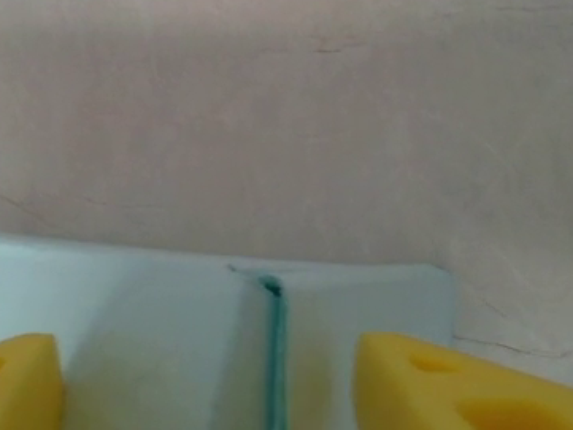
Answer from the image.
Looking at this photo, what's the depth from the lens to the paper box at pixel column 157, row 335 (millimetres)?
90 mm

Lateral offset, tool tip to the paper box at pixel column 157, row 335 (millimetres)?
Left by 7 mm

